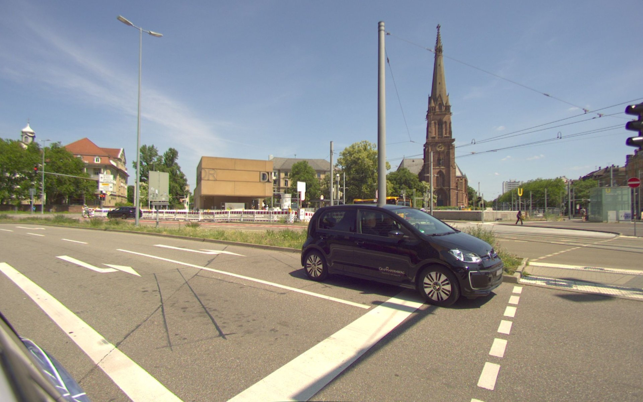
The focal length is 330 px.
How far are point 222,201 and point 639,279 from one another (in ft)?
143

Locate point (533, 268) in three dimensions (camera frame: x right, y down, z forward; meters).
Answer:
(5.24, 1.61, 8.05)

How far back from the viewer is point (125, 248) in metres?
12.0

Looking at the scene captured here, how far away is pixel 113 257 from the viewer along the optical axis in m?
9.91

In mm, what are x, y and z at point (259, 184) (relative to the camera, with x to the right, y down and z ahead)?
(-7510, -1959, 44280)

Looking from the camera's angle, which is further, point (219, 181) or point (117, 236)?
point (219, 181)

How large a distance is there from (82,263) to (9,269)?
146 cm

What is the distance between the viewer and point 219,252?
10687 millimetres

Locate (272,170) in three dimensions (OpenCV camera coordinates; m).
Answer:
(-5.94, -3.89, 45.06)

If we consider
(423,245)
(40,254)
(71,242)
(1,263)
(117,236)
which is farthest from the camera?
(117,236)

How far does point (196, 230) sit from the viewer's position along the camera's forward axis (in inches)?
743

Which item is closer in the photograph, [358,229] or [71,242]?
[358,229]

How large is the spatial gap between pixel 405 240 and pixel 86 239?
16.0m

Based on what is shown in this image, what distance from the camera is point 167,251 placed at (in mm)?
10977

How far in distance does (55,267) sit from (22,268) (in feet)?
2.43

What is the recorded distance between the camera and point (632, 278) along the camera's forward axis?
267 inches

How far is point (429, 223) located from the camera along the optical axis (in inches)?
247

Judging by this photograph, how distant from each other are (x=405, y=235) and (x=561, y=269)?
5583 millimetres

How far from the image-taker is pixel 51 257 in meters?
10.00

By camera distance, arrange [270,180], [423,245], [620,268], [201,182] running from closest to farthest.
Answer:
[423,245], [620,268], [201,182], [270,180]

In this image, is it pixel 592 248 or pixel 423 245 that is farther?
pixel 592 248

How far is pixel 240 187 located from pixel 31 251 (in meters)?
31.8

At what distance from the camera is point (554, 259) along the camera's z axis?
398 inches
